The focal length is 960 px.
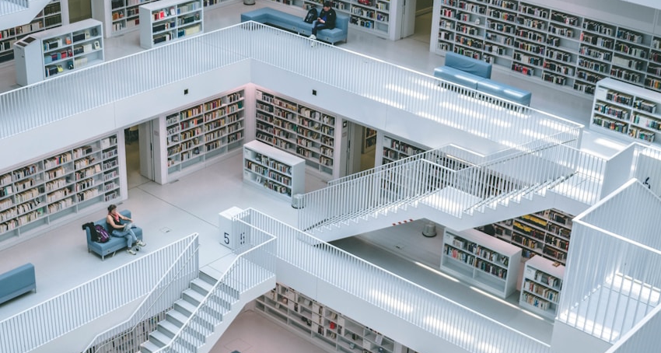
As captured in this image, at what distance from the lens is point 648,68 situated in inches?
727

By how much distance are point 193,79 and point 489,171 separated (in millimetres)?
6371

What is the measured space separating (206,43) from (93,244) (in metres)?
4.78

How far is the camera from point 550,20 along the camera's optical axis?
19433mm

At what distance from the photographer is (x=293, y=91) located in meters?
19.4

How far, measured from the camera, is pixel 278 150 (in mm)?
19942

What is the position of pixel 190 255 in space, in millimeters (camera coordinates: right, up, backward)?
(-2381, -1339, -16221)

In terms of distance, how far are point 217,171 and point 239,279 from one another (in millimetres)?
5035

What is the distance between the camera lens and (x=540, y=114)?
54.2 ft

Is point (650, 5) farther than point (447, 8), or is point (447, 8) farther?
point (447, 8)

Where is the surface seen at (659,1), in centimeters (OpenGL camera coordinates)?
(544, 291, -1653)

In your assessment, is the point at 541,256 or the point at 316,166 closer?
the point at 541,256

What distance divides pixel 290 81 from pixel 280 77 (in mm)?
280

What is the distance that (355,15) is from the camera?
22507mm

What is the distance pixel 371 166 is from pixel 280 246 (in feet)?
15.9

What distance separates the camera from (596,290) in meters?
10.3

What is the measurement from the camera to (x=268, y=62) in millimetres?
19587

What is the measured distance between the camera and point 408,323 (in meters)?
15.6

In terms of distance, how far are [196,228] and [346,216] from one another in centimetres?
304

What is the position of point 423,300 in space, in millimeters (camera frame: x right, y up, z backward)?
(1482, -1991, -15592)

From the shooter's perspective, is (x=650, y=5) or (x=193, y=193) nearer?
(x=650, y=5)
